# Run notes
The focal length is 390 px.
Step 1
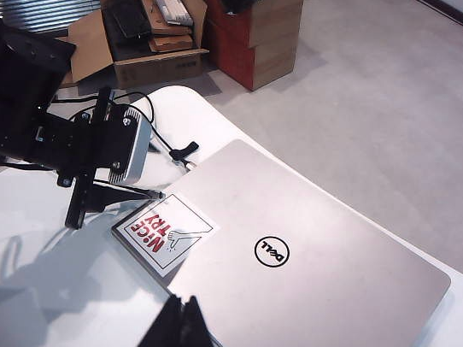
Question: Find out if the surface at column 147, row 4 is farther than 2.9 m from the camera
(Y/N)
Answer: N.

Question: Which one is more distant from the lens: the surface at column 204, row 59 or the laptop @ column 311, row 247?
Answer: The surface at column 204, row 59.

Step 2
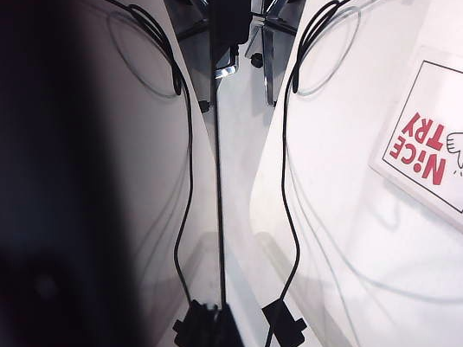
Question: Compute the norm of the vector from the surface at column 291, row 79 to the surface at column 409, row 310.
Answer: 0.28 m.

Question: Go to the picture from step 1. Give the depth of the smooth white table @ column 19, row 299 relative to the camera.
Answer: 0.42 m.

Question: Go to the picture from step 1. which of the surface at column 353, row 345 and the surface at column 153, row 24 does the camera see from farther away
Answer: The surface at column 153, row 24.

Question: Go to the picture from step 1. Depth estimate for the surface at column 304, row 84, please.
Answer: 1.88 m.

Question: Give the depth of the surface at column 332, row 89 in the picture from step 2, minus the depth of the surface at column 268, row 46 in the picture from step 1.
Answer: -1.33 m.

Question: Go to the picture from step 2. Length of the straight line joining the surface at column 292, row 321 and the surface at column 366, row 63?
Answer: 0.28 m.

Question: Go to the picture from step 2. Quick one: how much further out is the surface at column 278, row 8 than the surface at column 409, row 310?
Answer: 1.63 m.

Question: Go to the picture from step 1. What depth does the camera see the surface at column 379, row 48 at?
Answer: 2.11 m.

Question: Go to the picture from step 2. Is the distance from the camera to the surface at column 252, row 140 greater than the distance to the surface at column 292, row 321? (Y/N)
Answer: Y.

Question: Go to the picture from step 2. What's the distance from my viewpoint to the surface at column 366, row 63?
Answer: 0.34 m.

